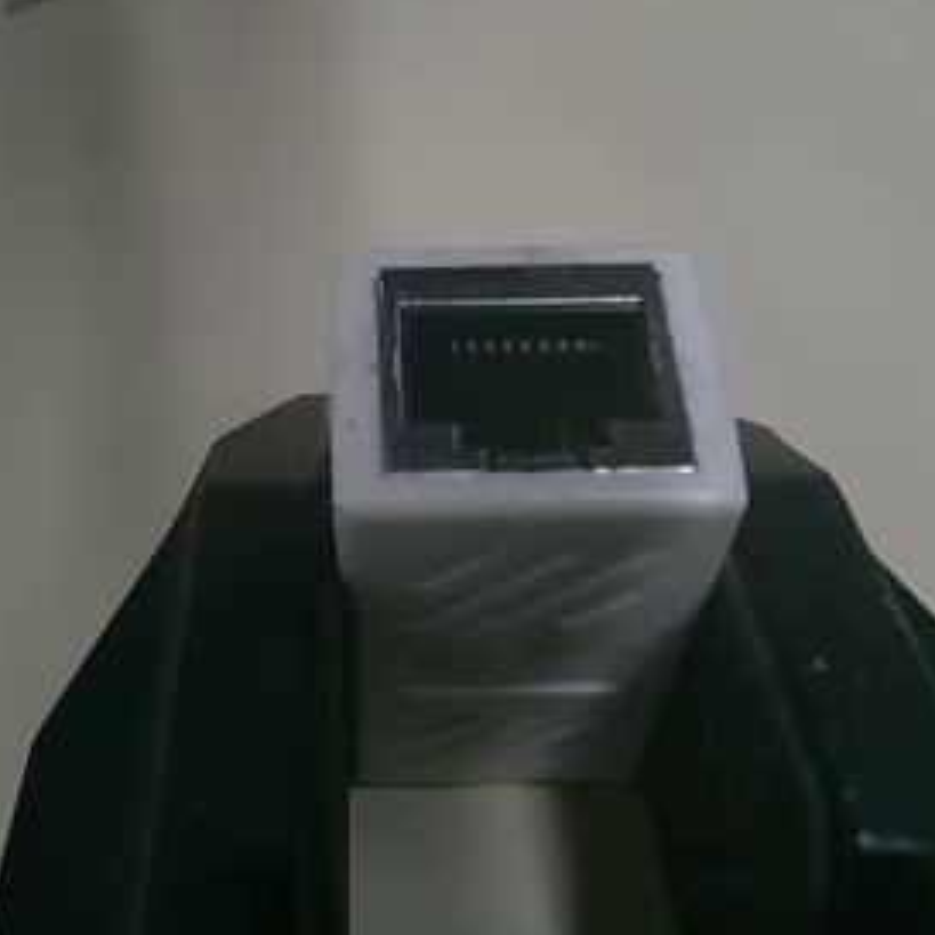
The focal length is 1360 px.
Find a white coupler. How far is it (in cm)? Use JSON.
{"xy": [532, 484], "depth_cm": 6.8}
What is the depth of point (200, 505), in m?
0.076
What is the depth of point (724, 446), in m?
0.070
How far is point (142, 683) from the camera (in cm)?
6.5
